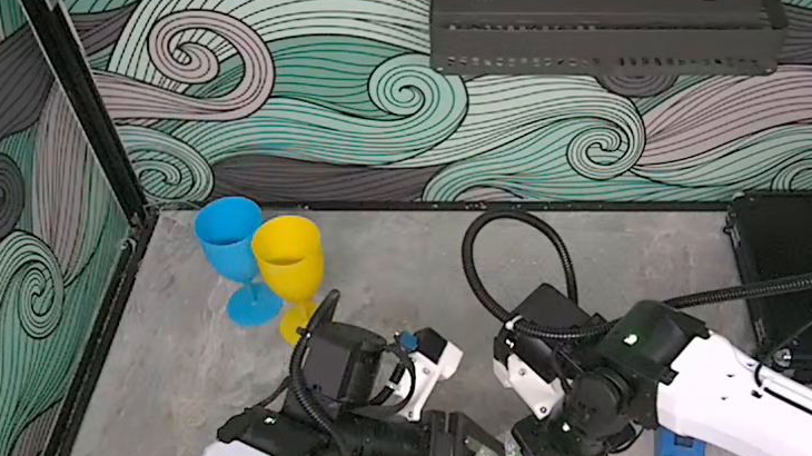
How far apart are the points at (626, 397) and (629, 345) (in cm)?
3.7
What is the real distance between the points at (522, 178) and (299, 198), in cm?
35.0
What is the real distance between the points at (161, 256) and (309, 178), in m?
0.24
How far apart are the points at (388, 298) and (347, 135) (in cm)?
25.9
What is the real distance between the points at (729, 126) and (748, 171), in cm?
10.2
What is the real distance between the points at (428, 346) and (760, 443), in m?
0.35
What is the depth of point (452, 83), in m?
1.13
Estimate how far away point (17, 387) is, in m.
0.98
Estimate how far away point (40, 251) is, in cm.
103.0
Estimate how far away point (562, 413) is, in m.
0.69
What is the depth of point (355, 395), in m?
0.68
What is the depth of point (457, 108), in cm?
116.0
